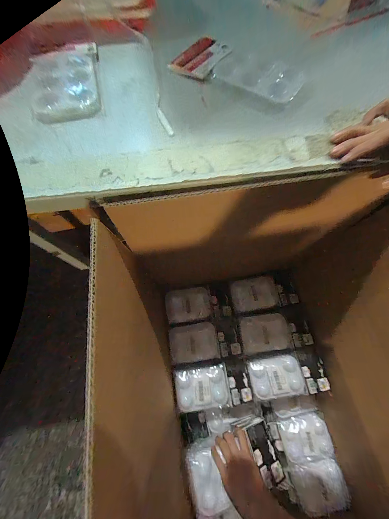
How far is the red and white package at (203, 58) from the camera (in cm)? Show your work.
Endpoints: (167, 67), (231, 49)
Real size ≈ 10.3 cm
Size in pixels = √((231 - 167)² + (67 - 49)²) = 66 px
Focal length ≈ 200 px
Distance = focal length × real size / size in pixels = 200 × 10.3 / 66 = 31.2 cm
